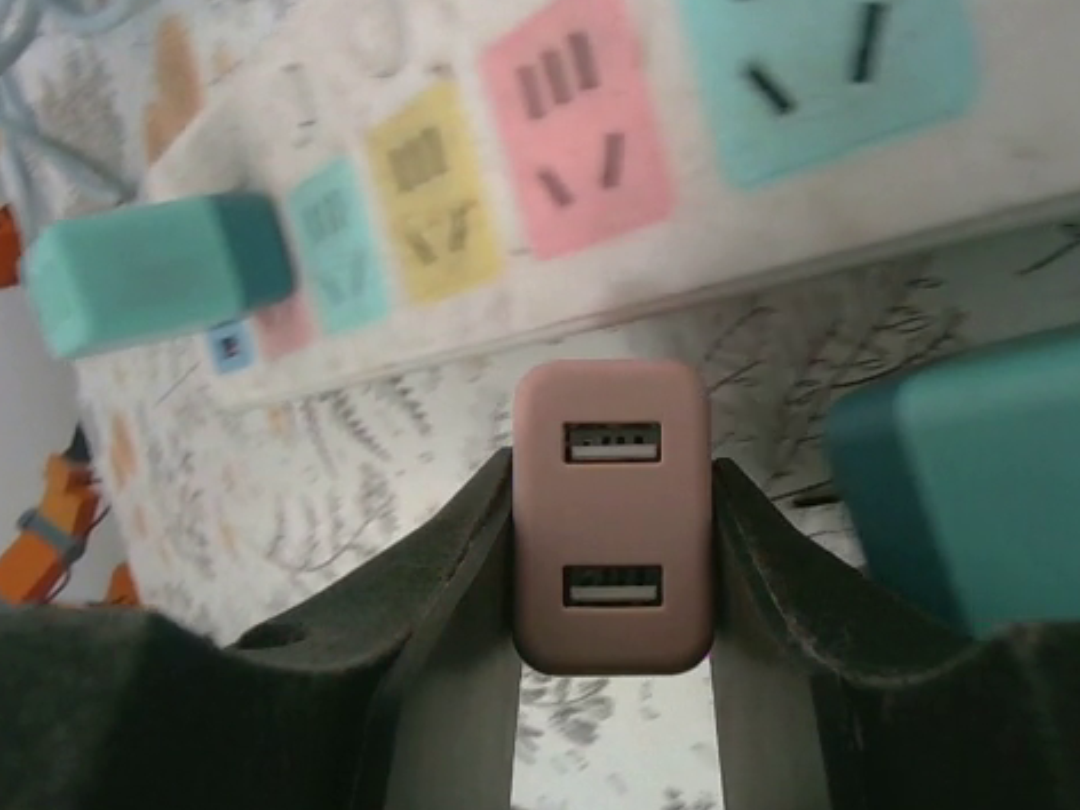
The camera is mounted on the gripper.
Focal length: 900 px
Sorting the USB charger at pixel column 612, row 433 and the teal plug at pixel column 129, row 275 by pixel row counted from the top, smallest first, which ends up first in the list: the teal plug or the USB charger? The teal plug.
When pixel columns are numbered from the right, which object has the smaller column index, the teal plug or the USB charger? The USB charger.
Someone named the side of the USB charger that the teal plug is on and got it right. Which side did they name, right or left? Left.
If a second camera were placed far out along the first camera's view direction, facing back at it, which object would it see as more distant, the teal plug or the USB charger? The USB charger.
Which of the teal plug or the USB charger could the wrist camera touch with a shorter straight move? The USB charger.
